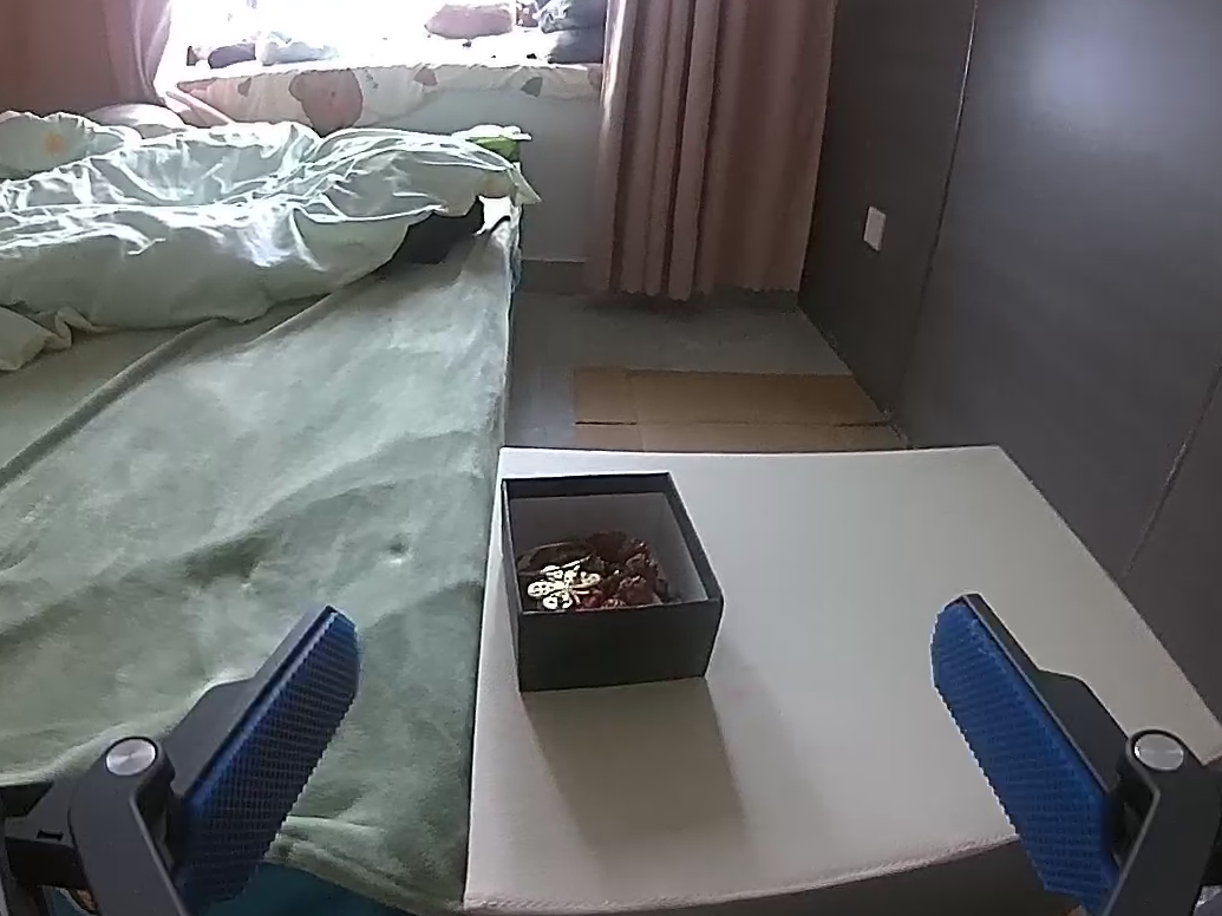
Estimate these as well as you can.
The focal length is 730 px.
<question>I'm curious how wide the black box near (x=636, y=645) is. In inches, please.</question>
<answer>4 inches</answer>
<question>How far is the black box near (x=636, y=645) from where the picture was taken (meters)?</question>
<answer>0.35 meters</answer>
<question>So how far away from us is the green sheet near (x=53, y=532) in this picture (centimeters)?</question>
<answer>38 centimeters</answer>
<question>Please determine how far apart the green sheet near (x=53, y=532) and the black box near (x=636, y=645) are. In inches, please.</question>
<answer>17 inches</answer>
